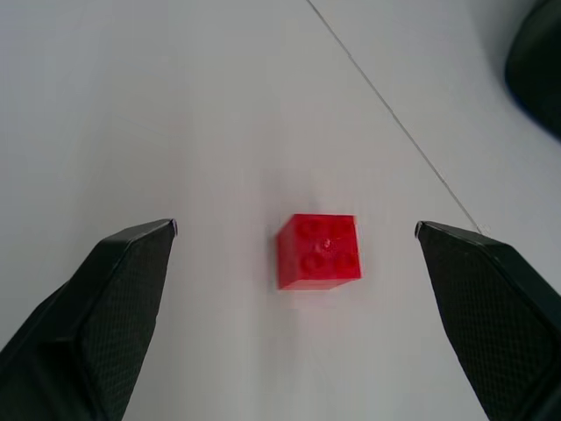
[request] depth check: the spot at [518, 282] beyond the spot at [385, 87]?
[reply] No.
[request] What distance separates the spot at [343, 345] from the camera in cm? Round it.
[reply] It's 18 cm away.
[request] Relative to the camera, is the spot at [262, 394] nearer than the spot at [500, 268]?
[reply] No.
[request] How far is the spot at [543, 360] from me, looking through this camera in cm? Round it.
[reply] 6 cm or so.
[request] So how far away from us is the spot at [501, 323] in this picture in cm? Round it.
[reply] Around 6 cm.
